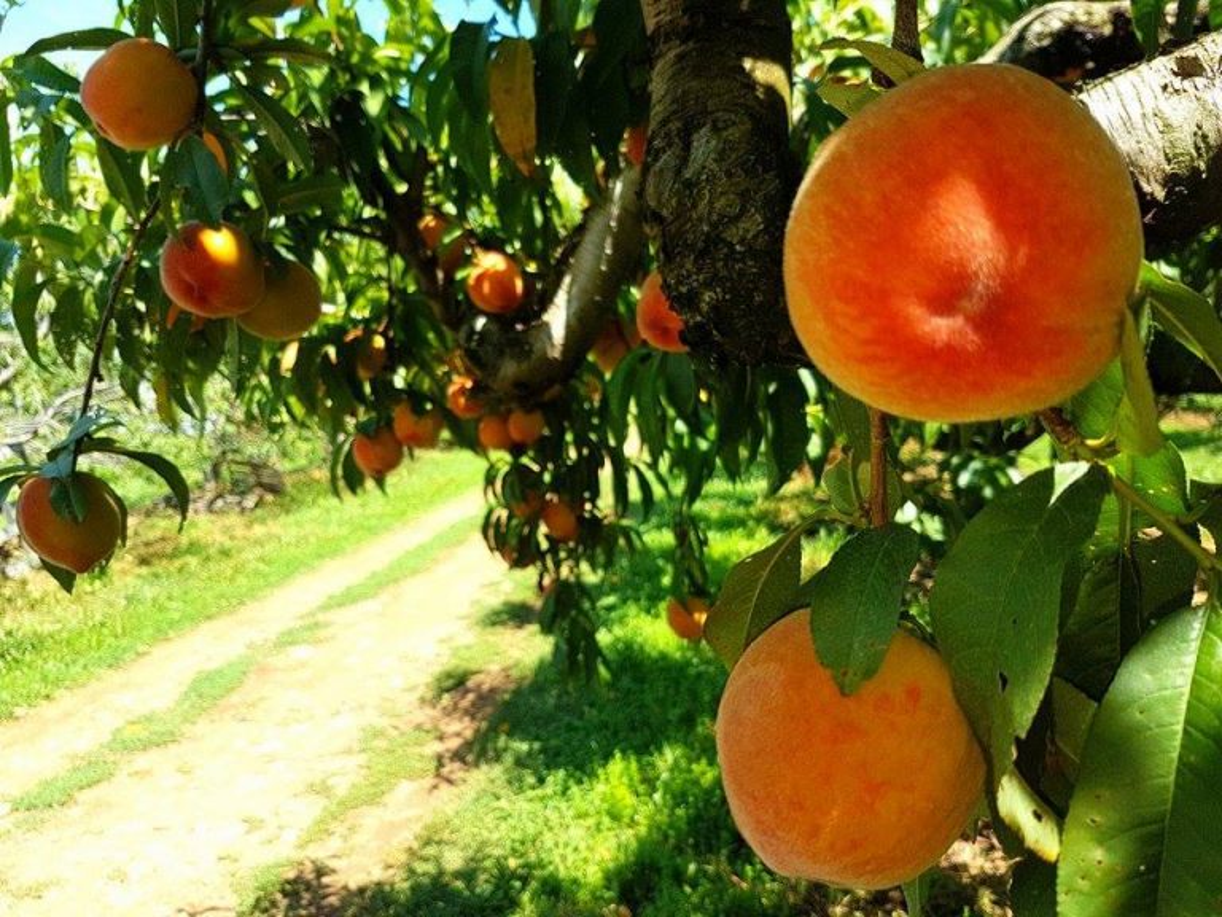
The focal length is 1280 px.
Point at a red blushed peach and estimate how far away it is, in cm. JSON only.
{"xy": [963, 249], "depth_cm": 31.2}
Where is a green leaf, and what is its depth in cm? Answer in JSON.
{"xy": [1012, 597], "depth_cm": 35.6}
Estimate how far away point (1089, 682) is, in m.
0.399
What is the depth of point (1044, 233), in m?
0.312
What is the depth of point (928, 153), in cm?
31.8
